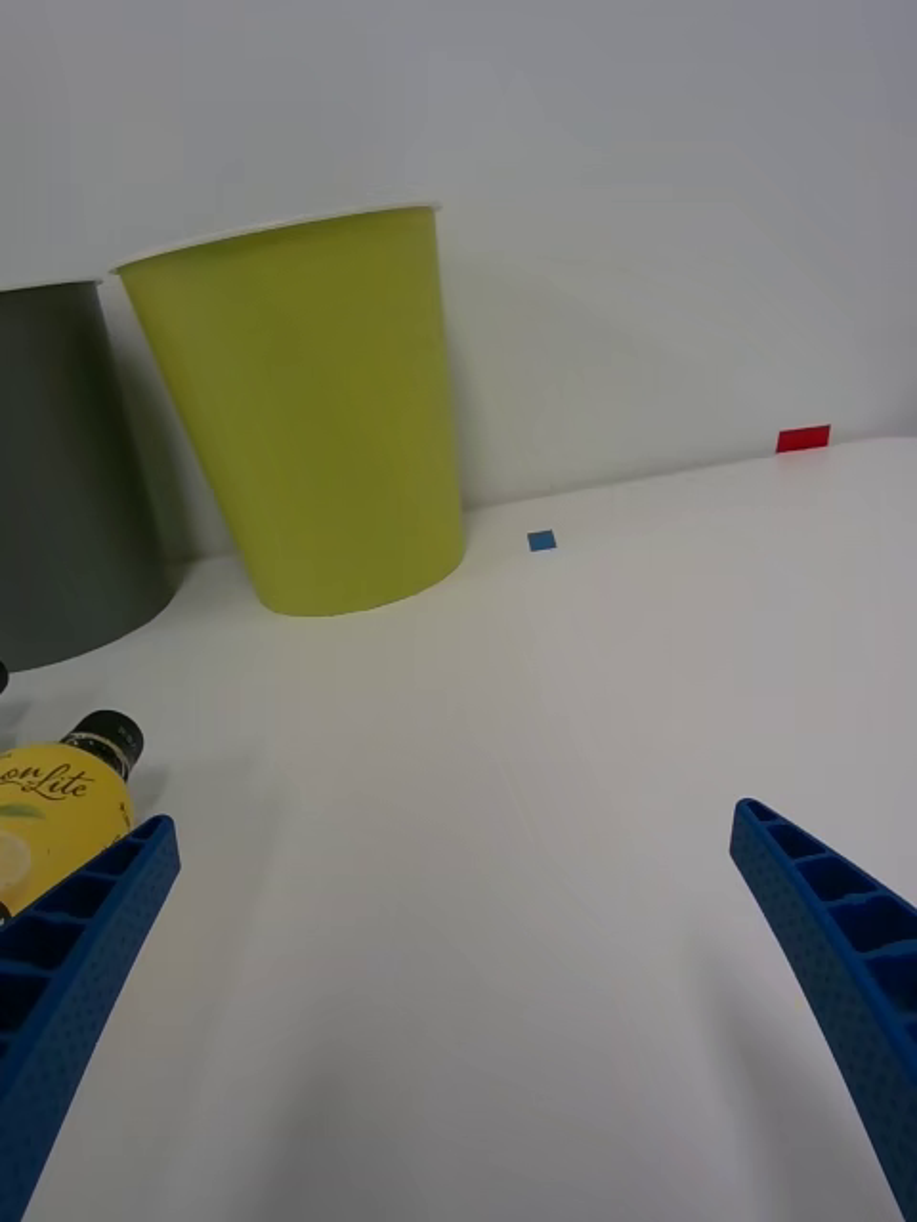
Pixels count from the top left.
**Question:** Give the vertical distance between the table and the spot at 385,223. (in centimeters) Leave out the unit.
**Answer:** 22.3

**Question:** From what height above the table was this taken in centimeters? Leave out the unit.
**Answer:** 19.6

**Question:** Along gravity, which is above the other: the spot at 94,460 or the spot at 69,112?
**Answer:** spot at 69,112

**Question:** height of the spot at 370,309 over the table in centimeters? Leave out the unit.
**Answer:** 18.1

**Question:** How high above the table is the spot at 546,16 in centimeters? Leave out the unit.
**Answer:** 33.6

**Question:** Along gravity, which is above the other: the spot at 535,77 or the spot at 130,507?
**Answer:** spot at 535,77

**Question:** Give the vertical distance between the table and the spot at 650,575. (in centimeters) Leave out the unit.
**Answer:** 0.0

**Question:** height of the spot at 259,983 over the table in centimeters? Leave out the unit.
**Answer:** 0.0

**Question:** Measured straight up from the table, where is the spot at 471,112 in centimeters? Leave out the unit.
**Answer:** 29.1

